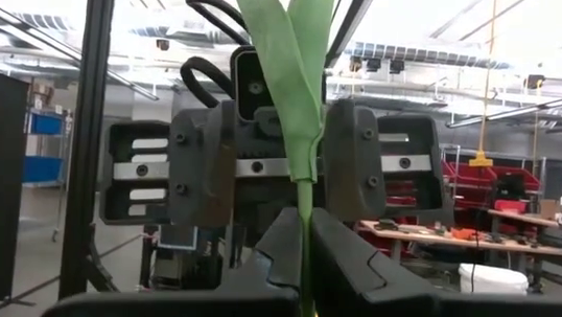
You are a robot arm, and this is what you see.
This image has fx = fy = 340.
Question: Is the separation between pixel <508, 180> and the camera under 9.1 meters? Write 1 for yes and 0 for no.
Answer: 1

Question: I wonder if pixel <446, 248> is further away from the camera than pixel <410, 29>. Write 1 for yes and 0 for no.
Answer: 0

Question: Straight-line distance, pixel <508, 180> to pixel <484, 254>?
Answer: Roughly 1.49 meters.

